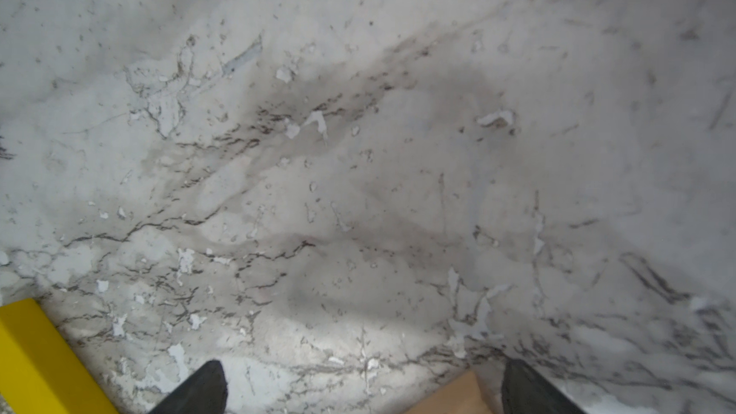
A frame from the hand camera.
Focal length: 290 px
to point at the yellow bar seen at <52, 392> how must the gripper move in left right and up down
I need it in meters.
0.139 m left, 0.037 m down.

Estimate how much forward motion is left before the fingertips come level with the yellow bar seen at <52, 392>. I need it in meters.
0.019 m.

